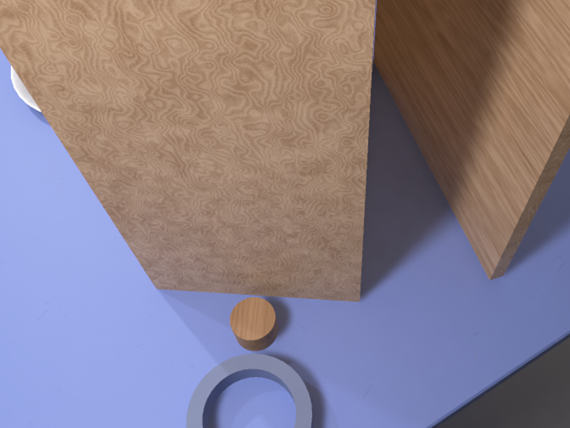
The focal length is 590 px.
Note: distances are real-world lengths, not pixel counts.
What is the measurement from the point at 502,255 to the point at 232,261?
9.17 inches

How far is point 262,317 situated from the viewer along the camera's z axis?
1.698 ft

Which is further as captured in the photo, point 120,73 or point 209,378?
point 209,378

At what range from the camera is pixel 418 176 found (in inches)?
24.25

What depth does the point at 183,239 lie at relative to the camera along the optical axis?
1.576 ft

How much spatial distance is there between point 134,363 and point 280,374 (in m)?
0.137

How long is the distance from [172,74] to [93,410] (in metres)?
0.330

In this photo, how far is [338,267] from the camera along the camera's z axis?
490mm

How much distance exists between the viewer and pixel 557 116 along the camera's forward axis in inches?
14.16

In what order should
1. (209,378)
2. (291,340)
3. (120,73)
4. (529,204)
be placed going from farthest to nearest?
(291,340) > (209,378) > (529,204) > (120,73)

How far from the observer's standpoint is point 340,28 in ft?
0.912

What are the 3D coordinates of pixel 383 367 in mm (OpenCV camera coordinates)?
(87, 134, 513)

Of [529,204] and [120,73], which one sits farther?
[529,204]

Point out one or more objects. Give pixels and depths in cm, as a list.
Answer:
- cylinder (254, 323): 51.5 cm

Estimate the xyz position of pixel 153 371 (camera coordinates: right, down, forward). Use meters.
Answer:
(-0.116, 0.139, 0.530)

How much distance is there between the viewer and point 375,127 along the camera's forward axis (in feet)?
2.150

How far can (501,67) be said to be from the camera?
0.410 m

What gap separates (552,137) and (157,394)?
1.247ft
